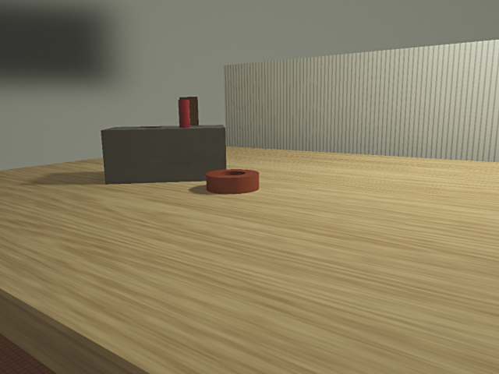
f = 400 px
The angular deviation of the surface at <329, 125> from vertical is 0°.
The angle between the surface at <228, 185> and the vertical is 0°.
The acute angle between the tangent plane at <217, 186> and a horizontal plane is 90°.
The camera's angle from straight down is 79°.
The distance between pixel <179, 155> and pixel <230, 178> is 10.9 centimetres.
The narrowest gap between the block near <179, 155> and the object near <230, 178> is 2.5 centimetres.
